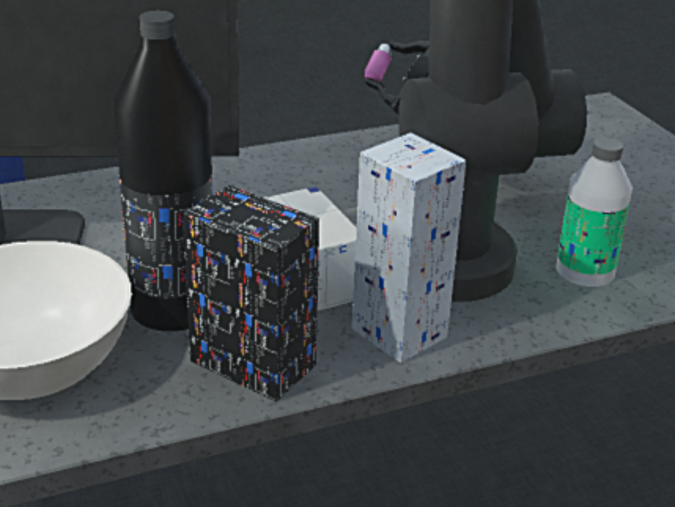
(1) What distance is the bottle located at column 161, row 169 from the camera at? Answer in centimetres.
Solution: It's about 93.2 cm away.
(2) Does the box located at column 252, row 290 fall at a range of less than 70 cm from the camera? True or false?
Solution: False
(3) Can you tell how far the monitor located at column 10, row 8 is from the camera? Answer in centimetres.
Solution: Its depth is about 98.1 cm.
